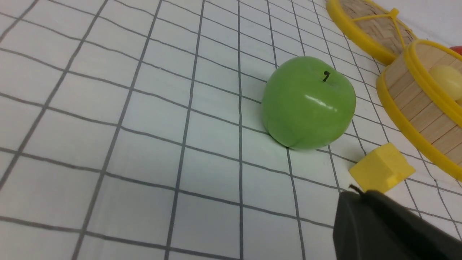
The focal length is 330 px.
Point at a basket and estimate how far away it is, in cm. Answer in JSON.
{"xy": [424, 112], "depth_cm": 38.5}
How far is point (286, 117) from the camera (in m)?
0.261
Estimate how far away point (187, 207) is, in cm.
22.0
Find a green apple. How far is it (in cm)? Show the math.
Location: (308, 104)
Edges: (268, 80), (345, 131)
Apparent size = √((345 - 268)² + (131 - 80)²) = 92 px
Physical size ≈ 7.6 cm
Depth = focal length · physical size / apparent size = 330 · 7.6 / 92 = 27.3 cm
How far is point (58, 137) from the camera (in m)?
0.214
